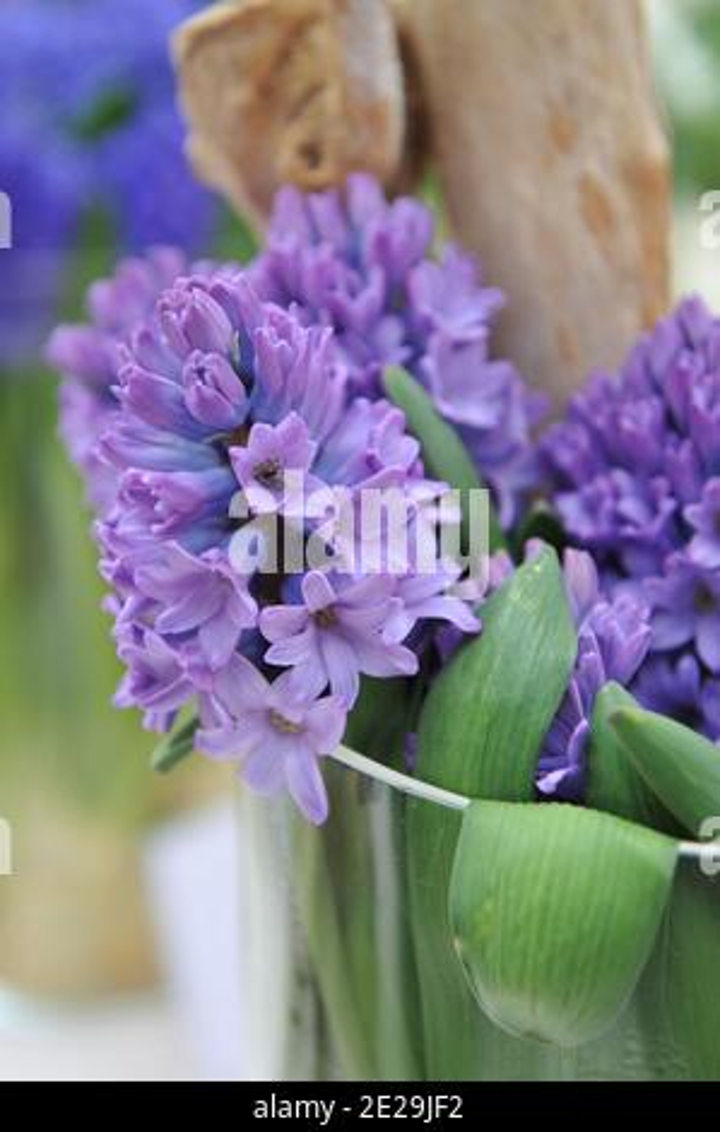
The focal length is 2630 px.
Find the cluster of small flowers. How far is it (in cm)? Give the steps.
Position in the image: (184, 480)
Edges: (155, 254), (323, 817)
Apparent span = √((323 - 155)² + (817 - 254)²) = 588 px
True span ≈ 12.1 cm
Distance = focal length · true span / apparent span = 2630 · 12.1 / 588 = 54.1 cm
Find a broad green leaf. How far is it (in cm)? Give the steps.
Position in the image: (480, 762)
Edges: (441, 1075), (518, 569)
Apparent span = √((518 - 441)² + (1075 - 569)²) = 512 px
True span ≈ 10.8 cm
Distance = focal length · true span / apparent span = 2630 · 10.8 / 512 = 55.5 cm
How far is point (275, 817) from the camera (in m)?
0.604
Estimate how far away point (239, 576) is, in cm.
52.9
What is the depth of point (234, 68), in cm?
68.7
